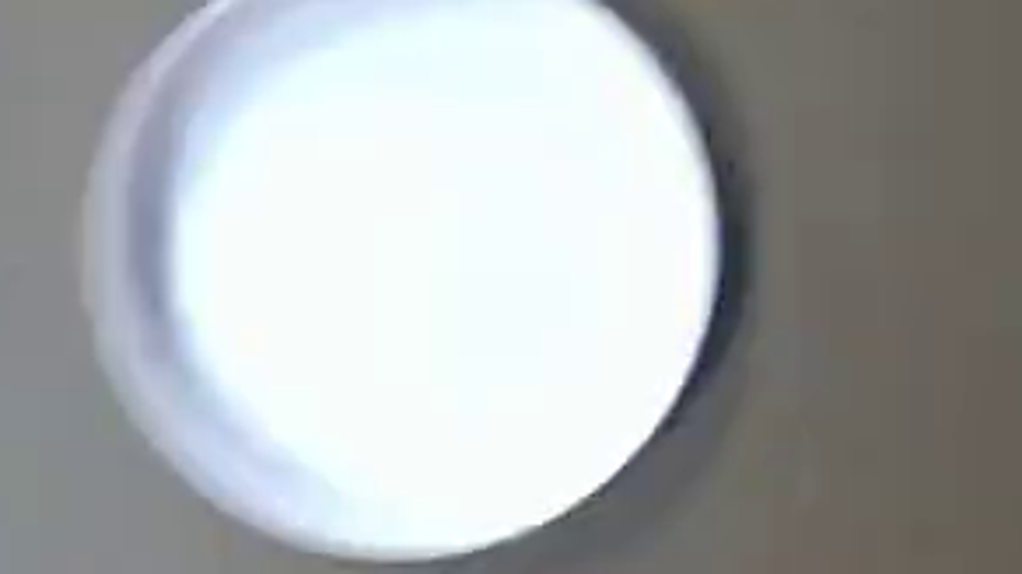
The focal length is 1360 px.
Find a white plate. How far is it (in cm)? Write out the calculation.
Position in the image: (407, 218)
Edge pixels: (178, 468), (621, 25)
Size in pixels = √((621 - 178)² + (468 - 25)²) = 626 px
Real size ≈ 19.6 cm
Depth = focal length × real size / size in pixels = 1360 × 19.6 / 626 = 42.6 cm
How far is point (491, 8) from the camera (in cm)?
42.1
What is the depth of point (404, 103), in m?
0.425
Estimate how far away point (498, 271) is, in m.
0.432
